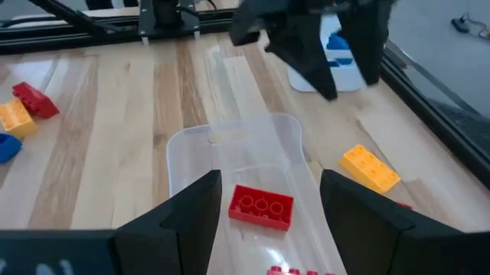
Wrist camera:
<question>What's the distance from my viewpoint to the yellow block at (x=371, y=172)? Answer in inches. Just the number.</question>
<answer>11.9</answer>
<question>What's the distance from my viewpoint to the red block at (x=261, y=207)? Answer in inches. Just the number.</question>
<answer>10.7</answer>
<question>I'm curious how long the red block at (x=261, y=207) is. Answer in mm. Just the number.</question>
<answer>66</answer>
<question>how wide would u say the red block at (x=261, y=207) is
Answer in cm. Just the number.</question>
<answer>3.6</answer>
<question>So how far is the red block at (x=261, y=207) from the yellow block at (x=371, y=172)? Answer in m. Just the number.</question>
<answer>0.143</answer>
